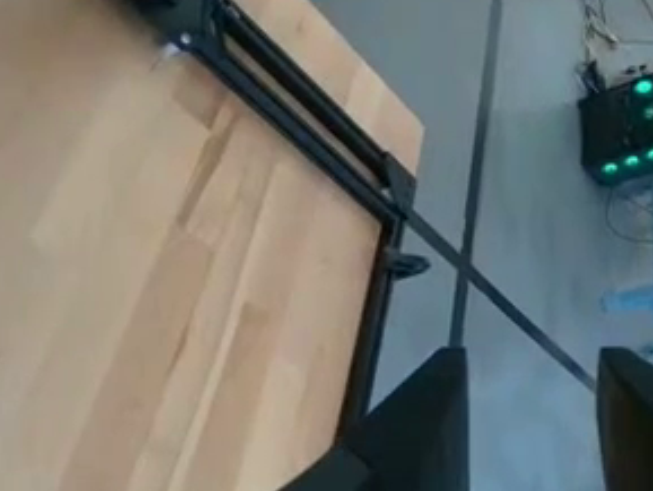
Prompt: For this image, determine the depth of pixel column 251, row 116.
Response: Looks like 76.1 cm.

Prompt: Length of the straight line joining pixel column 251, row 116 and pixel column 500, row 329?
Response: Approximately 219.8 cm.

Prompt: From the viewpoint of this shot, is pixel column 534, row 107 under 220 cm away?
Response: no

